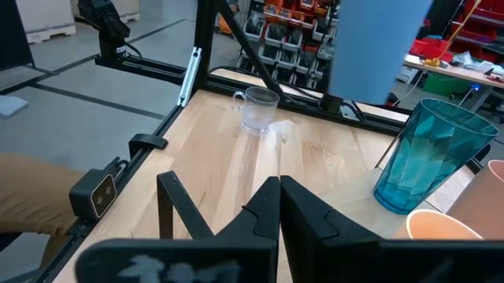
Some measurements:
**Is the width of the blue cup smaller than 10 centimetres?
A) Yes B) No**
A

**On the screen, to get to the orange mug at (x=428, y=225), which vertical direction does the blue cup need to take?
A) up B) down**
B

